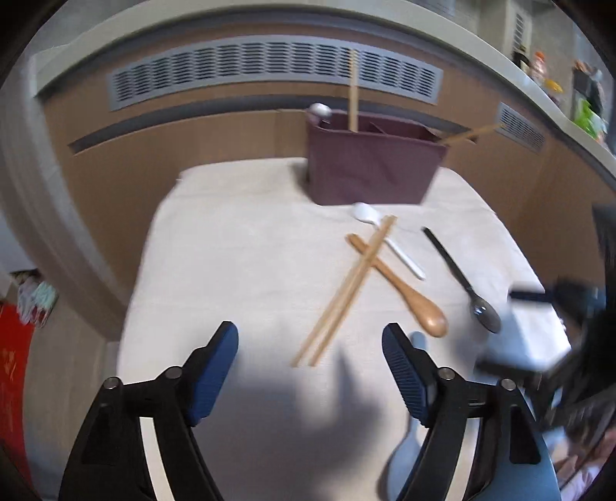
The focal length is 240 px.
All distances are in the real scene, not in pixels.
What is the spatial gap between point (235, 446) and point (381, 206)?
0.319 m

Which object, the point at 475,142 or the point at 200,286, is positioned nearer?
the point at 200,286

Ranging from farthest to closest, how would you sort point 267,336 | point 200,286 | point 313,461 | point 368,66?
point 368,66
point 200,286
point 267,336
point 313,461

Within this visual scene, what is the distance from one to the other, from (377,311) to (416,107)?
0.384 meters

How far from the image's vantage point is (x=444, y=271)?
243 mm

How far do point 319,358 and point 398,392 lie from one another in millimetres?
70

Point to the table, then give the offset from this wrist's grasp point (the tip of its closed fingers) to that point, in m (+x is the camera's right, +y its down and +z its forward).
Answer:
(231, 251), offset (-0.080, -0.045, 0.109)

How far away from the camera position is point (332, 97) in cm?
32.4

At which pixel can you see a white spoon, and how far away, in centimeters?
[402,256], 25.0 centimeters

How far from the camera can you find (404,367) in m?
0.085

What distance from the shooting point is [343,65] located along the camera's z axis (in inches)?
11.02

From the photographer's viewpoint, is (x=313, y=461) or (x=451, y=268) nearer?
(x=313, y=461)

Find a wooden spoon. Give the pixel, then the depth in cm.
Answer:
(404, 289), 22.0 cm

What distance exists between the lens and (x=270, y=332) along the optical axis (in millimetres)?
186

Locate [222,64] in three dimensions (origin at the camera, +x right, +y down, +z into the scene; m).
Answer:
(-0.131, -0.297, 0.251)

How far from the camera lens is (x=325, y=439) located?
13.1 centimetres

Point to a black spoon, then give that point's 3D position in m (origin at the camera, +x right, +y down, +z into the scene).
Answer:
[462, 281], at (0.178, 0.025, 0.233)

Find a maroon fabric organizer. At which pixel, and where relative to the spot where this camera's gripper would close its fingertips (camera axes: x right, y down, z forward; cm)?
(375, 166), offset (8.2, -14.9, 13.3)

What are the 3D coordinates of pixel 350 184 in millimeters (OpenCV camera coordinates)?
(51, -95, 280)

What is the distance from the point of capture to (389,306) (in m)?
0.210

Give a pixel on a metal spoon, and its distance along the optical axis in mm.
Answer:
(320, 111), 248 mm

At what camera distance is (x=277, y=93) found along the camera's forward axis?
307mm

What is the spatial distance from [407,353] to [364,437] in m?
0.100
